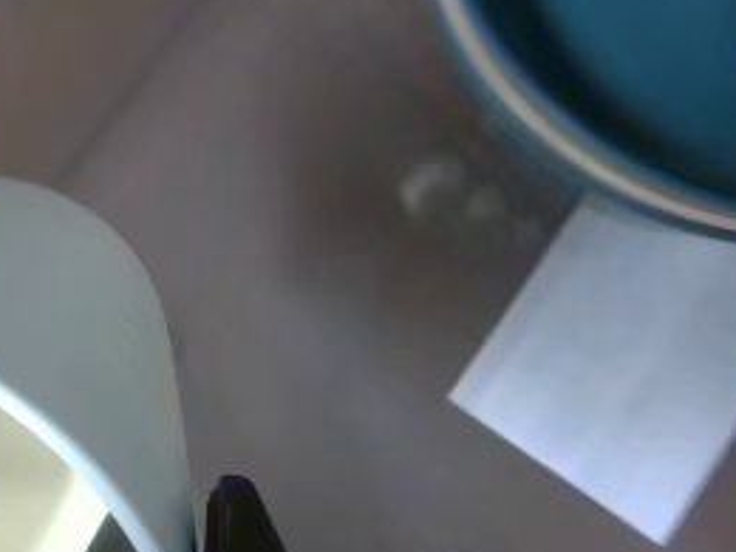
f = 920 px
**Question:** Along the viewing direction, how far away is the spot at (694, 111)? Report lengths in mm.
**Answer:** Roughly 283 mm from the viewpoint.

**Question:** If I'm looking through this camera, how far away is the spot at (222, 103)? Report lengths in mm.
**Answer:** Approximately 300 mm.

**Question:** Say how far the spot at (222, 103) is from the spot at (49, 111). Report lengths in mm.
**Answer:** Roughly 59 mm.

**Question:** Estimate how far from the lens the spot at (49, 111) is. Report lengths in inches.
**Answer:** About 11.7 in from the camera.

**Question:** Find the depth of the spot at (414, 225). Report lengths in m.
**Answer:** 0.298 m or so.

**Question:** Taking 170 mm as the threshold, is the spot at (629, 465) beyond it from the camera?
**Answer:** yes

